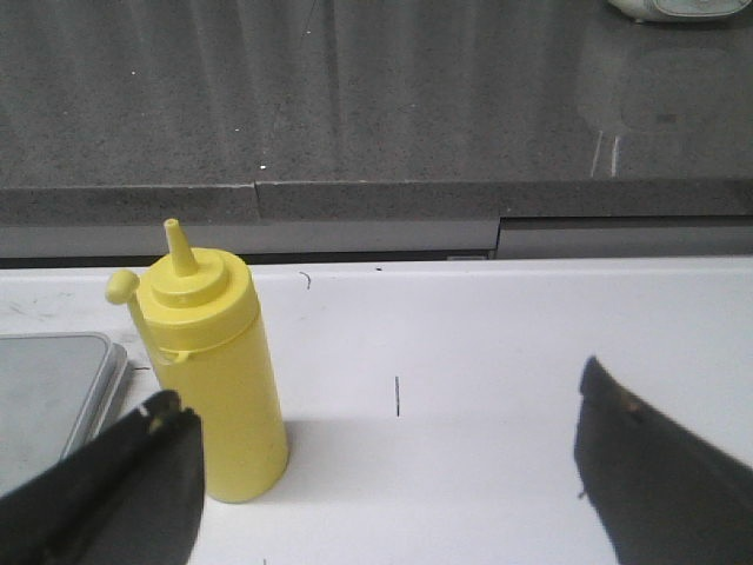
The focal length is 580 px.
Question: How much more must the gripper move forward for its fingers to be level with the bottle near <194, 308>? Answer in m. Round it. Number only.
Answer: 0.16

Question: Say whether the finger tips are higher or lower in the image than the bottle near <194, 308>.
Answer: Lower.

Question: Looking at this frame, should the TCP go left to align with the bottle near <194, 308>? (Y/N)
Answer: Y.

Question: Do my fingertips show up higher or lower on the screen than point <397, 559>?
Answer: Higher.

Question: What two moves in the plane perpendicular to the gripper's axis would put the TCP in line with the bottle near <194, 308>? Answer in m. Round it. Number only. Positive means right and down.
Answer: [-0.09, 0.05]

